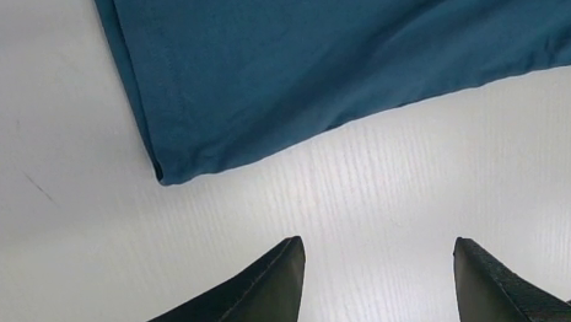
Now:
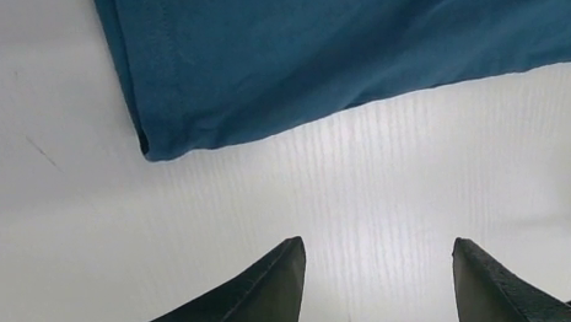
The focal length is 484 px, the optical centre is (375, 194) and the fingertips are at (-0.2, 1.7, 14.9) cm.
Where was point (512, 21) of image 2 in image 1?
[460, 44]
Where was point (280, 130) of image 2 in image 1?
[271, 153]
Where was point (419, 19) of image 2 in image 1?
[378, 50]
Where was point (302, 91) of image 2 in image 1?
[287, 118]
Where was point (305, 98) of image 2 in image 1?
[290, 124]
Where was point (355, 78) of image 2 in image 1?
[331, 103]
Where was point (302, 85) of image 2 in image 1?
[287, 113]
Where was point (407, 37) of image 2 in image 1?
[370, 65]
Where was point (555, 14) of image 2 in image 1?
[497, 34]
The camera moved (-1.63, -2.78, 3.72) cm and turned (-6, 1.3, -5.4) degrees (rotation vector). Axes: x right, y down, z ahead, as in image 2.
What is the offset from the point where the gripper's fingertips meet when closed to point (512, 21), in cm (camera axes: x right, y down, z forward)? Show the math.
In image 1: (460, 44)
Lens distortion: small
With the camera's turn undone = (460, 44) rotated by (6, -1.3, 5.4) degrees = (468, -4)
Shift in x = 468 - 512 = -44 px
Pixels from centre = 468 - 375 = 93 px
Depth = (focal length × move right - pixels from centre × move ahead) / shift = (484 × (-1.63) - 93 × 3.72) / (-44) = (-788.92 - 345.96) / (-44) = -1134.88 / (-44) = 25.8 cm
Right of the camera ≈ 7.5 cm
Down from the camera ≈ -9.4 cm
Offset = (right, down, depth) - fingertips = (7.5, -9.4, 25.8) - (-0.2, 1.7, 14.9) = (7.7, -11.1, 10.9) cm
Between the fingers? no
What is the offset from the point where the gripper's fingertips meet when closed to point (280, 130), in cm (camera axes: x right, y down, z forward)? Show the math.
In image 1: (271, 153)
Lens distortion: small
With the camera's turn undone = (271, 153) rotated by (6, -1.3, 5.4) degrees = (265, 91)
Shift in y = 91 - 130 = -39 px
Pixels from centre = 91 - 194 = -103 px
Depth = (focal length × move down - pixels from centre × move ahead) / shift = (484 × (-2.78) - (-103) × 3.72) / (-39) = (-1345.52 - (-383.16)) / (-39) = -962.36 / (-39) = 24.7 cm
Right of the camera = (x - centre x) × depth / focal length = (280 - 375) × 24.7 / 484 = -4.8 cm
Down from the camera = (y - centre y) × depth / focal length = (130 - 194) × 24.7 / 484 = -3.3 cm
Offset = (right, down, depth) - fingertips = (-4.8, -3.3, 24.7) - (-0.2, 1.7, 14.9) = (-4.6, -5.0, 9.8) cm
Between the fingers? no
